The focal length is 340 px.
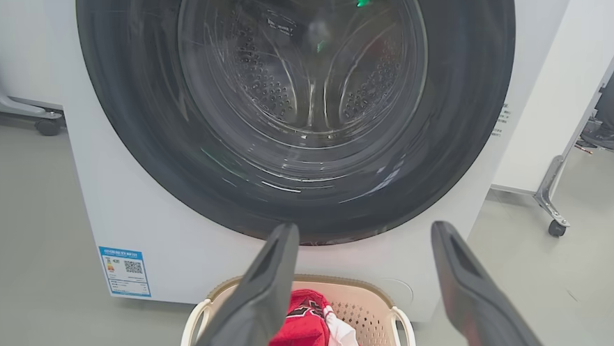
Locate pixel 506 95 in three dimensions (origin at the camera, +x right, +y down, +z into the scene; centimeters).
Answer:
(22.7, -8.9, 36.4)

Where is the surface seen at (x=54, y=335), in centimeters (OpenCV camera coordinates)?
(-35.5, 23.0, 50.7)

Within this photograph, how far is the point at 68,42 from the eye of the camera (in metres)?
0.41

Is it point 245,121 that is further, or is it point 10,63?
point 10,63

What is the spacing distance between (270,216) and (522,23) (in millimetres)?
402

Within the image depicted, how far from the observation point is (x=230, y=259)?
21.22 inches

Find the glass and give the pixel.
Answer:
[302, 46]

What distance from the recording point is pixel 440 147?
415 millimetres

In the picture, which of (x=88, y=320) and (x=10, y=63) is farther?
(x=10, y=63)

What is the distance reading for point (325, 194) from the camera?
46.8cm

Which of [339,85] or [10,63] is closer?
[339,85]

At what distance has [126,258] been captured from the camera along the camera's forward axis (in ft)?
1.82

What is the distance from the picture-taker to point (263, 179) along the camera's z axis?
474 mm

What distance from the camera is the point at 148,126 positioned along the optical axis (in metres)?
0.45

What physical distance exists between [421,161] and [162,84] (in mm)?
334

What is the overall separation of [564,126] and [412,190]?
3.058 feet

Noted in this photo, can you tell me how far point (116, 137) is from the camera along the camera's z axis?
46.8cm

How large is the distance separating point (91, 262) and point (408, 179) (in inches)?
22.27
